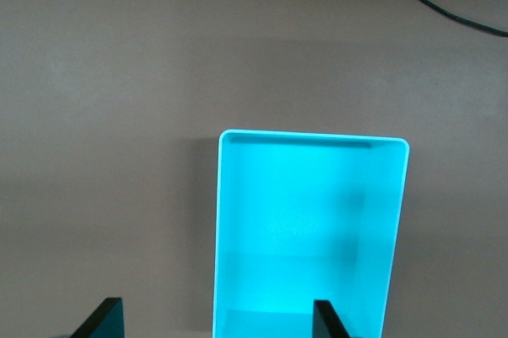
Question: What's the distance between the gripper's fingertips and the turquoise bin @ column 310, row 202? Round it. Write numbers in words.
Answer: thirty-seven centimetres

